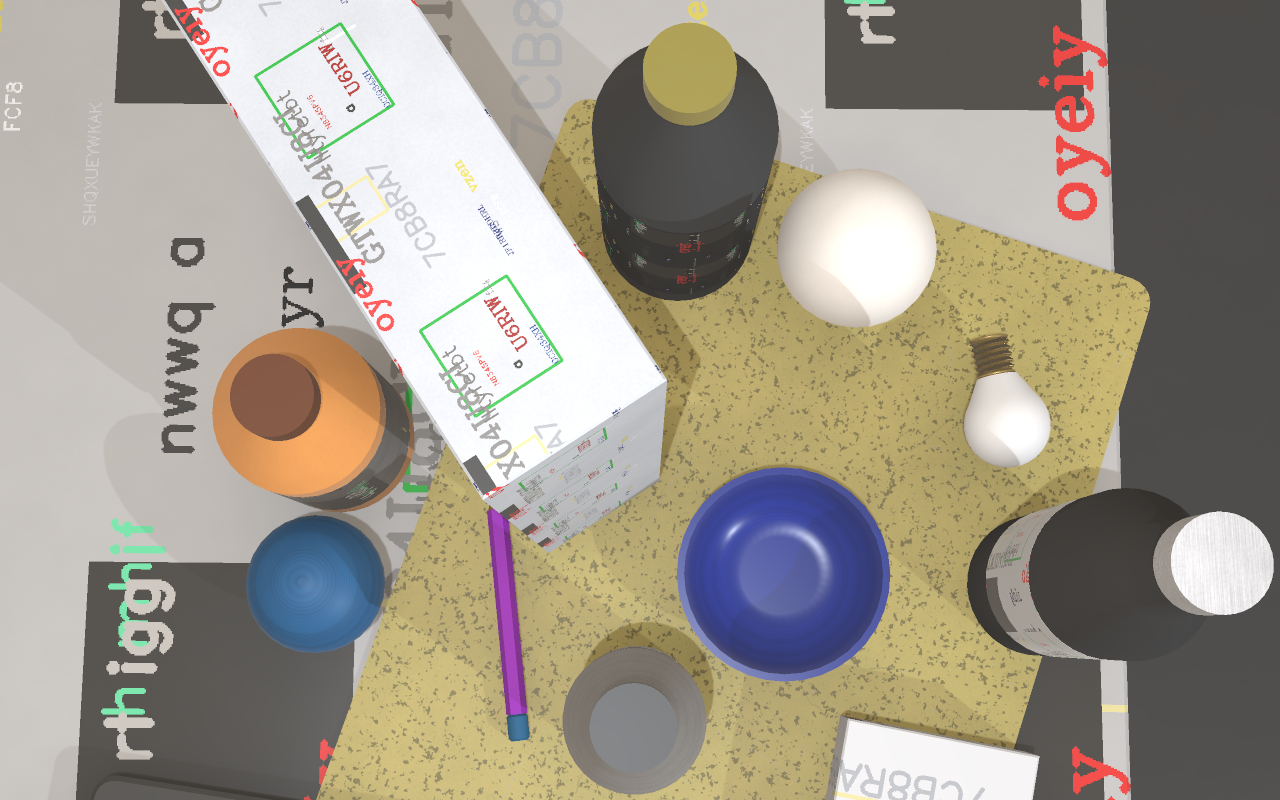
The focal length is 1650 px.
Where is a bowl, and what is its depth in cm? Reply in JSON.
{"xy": [783, 574], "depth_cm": 70.7}
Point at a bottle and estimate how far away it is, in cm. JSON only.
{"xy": [312, 421], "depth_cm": 59.7}
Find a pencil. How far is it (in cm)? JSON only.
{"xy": [508, 626], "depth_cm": 70.0}
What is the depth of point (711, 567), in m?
0.704
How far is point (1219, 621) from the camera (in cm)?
149.7
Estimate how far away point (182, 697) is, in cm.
70.6
